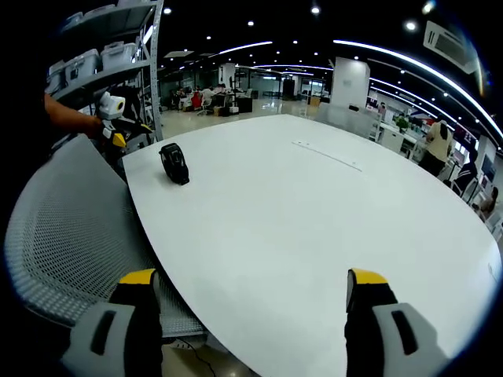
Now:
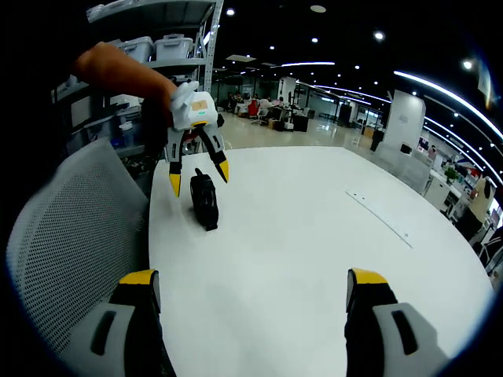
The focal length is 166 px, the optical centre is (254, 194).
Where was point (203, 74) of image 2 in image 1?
[148, 74]
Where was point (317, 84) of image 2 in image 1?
[257, 65]
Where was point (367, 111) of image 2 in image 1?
[311, 82]
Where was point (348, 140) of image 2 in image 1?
[295, 112]
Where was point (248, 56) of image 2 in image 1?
[186, 50]
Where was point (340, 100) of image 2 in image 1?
[282, 76]
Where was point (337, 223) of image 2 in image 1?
[286, 161]
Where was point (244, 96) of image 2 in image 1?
[186, 90]
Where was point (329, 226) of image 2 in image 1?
[280, 164]
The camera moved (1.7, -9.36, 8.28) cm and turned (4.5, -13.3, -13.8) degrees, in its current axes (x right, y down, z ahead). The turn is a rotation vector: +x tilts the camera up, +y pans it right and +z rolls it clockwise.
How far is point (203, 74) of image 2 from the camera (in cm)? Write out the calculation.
Match in image 1: (148, 74)
Lens distortion: too large to triangulate
Depth by eye ≈ 85.1 cm
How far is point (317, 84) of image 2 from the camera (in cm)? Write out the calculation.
Match in image 1: (257, 65)
Lens distortion: too large to triangulate
Depth by eye ≈ 507.9 cm
